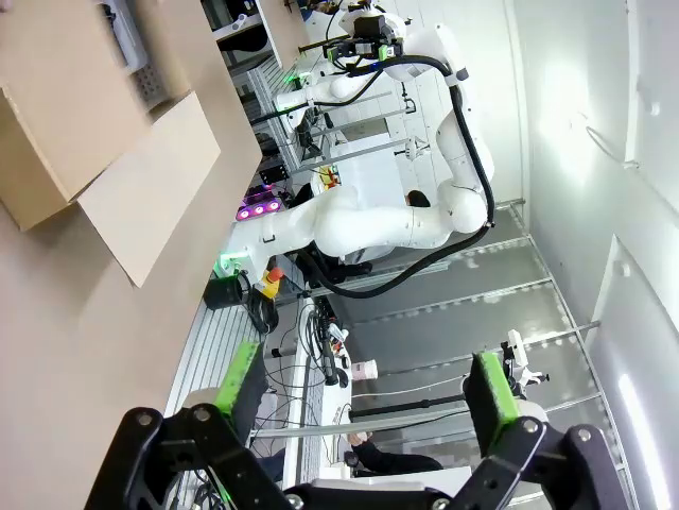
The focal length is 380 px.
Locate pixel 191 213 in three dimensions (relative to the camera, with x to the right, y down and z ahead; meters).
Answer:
(-0.335, -0.132, 0.770)

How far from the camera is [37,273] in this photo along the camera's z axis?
0.349m

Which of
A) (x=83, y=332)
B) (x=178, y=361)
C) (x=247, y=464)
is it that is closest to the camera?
(x=247, y=464)

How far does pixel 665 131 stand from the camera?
178.3 cm

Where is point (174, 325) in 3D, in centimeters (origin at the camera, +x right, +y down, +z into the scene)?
(-29.3, 8.7, 60.2)

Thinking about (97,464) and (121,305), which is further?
(121,305)

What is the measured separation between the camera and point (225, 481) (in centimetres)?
7.4

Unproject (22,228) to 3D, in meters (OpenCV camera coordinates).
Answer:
(-0.379, -0.053, 0.332)

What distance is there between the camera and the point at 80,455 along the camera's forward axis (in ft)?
1.067

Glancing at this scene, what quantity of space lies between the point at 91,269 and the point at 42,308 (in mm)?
112

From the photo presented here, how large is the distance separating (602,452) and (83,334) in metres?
0.515

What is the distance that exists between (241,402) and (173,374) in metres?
0.515

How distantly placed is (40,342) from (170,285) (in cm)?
30.6

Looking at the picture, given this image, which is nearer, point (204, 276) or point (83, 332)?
point (83, 332)

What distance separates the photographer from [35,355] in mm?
317

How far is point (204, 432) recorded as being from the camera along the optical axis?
0.088 meters

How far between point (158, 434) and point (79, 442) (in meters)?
0.383

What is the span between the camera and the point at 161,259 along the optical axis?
24.56 inches

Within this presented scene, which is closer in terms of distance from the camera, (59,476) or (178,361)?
(59,476)

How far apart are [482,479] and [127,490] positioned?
8.1cm

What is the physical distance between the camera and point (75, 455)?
318 millimetres

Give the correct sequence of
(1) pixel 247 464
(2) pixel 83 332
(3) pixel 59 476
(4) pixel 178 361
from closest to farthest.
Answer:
(1) pixel 247 464 < (3) pixel 59 476 < (2) pixel 83 332 < (4) pixel 178 361

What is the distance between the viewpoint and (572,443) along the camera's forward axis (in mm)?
83
